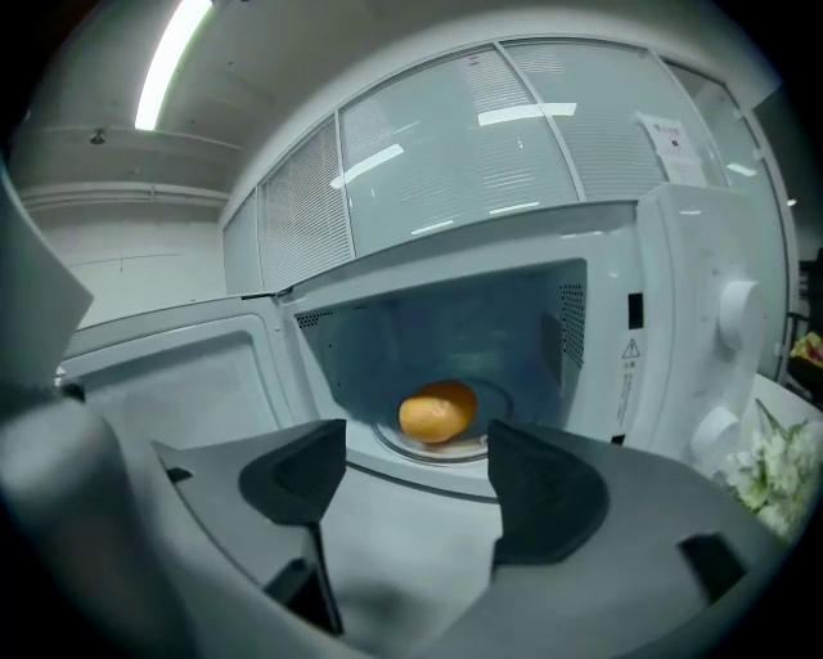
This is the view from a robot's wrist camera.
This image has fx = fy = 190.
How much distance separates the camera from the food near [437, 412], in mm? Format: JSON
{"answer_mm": 184}
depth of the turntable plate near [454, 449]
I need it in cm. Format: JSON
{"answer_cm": 18.6}
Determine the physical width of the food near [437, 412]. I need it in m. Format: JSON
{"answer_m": 0.086}
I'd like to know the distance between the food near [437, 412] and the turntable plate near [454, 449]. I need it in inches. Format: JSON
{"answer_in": 2.0}
